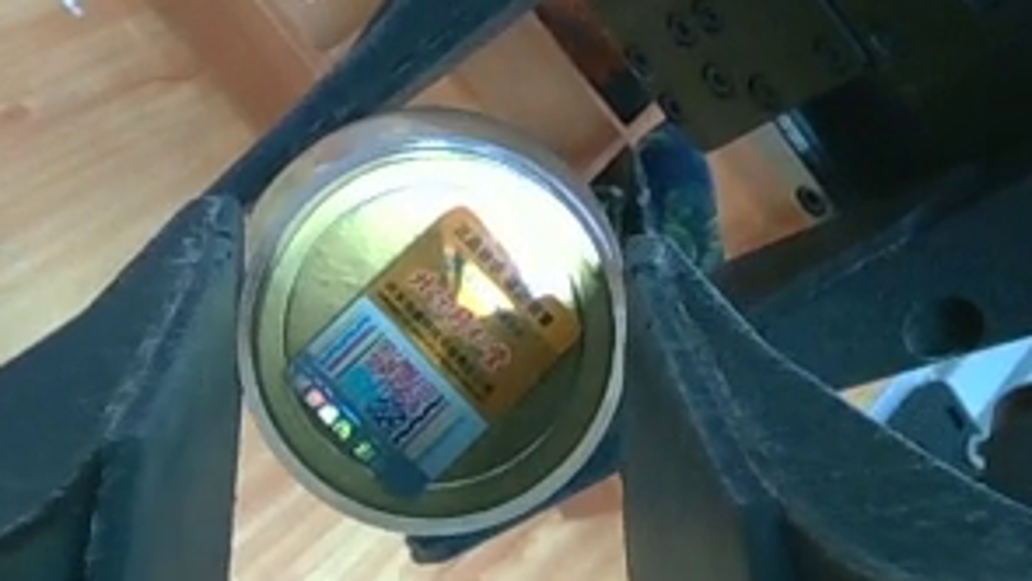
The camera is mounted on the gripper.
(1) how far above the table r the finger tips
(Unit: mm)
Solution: I'd estimate 266 millimetres.
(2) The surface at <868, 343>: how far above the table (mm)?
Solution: Its height is 272 millimetres.
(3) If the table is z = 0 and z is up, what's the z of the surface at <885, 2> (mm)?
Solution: Its height is 285 millimetres.
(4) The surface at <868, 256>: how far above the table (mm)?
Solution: Its height is 278 millimetres.
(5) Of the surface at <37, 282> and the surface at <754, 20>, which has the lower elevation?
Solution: The surface at <37, 282> is lower.
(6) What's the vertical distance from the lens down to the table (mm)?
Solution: It's 387 millimetres up.
